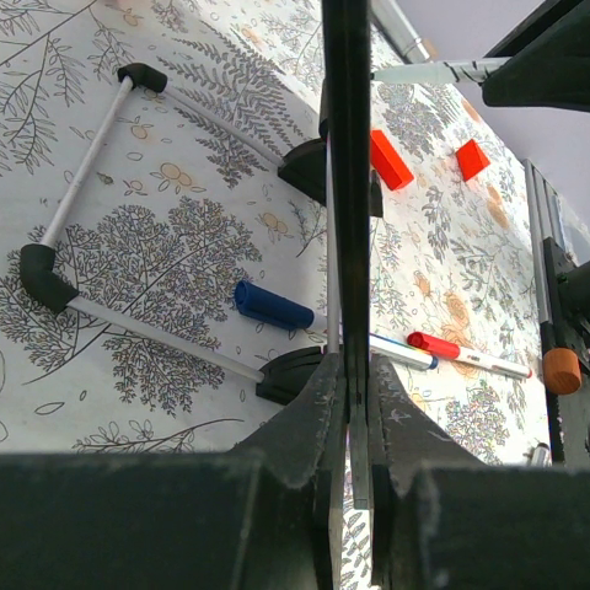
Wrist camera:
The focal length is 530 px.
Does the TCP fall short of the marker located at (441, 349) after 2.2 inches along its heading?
yep
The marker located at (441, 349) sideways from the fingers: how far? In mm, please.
right 53 millimetres
